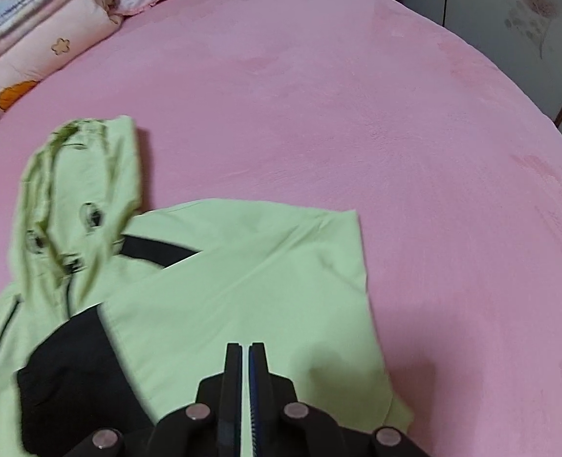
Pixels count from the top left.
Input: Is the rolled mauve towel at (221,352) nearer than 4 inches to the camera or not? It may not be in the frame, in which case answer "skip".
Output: skip
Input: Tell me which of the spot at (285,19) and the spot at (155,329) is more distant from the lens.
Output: The spot at (285,19), by depth.
